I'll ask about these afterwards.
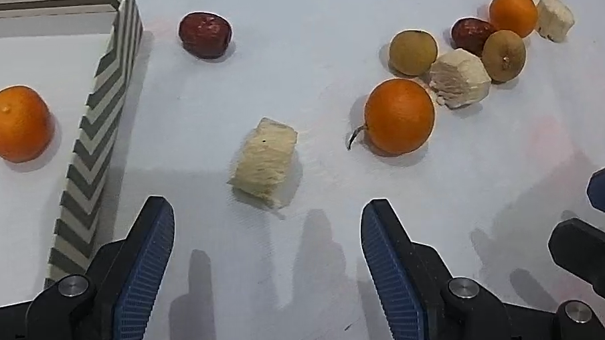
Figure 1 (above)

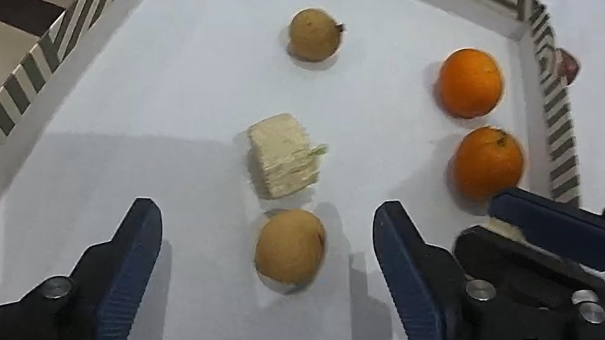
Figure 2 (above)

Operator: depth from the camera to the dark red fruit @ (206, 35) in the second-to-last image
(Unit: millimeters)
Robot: 198 mm, roughly.
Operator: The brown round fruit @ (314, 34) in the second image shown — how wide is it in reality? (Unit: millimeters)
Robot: Somewhere near 25 mm.
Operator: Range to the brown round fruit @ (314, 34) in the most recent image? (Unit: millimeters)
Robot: I'd say 182 mm.
